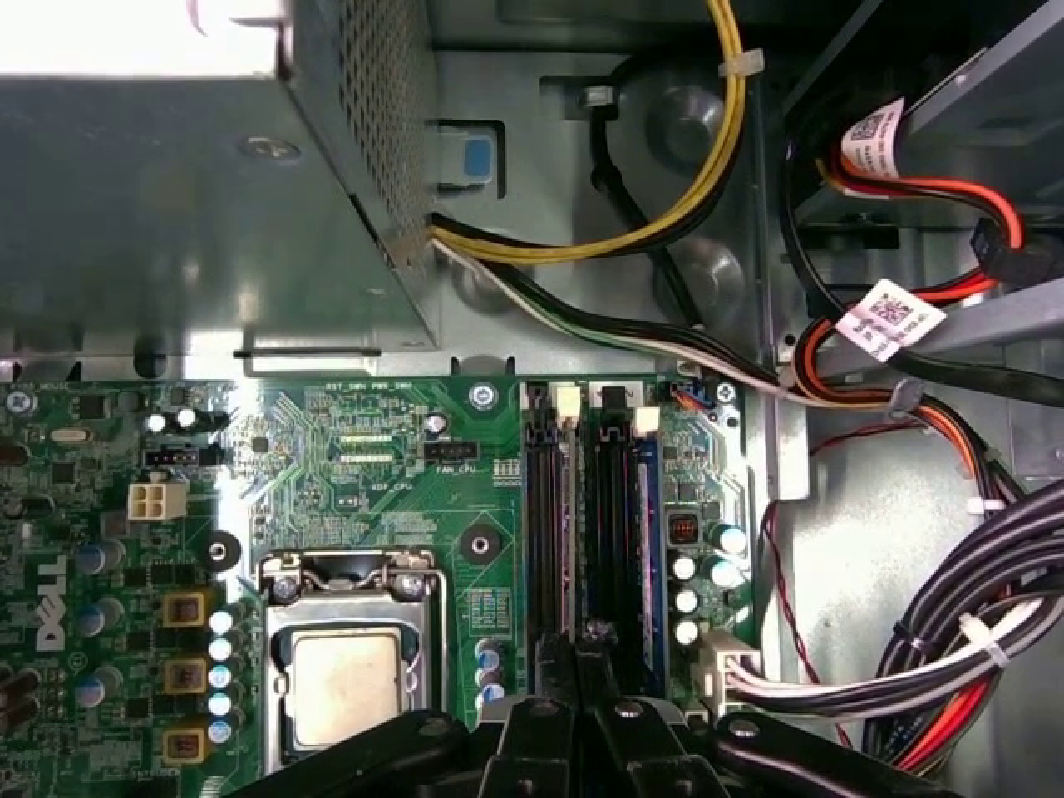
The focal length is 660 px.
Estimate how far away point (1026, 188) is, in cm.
18.0
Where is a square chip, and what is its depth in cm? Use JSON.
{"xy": [183, 674], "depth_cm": 18.0}
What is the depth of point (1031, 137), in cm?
14.9
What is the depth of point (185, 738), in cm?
17.9
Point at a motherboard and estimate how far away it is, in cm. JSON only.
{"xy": [253, 569], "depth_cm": 18.8}
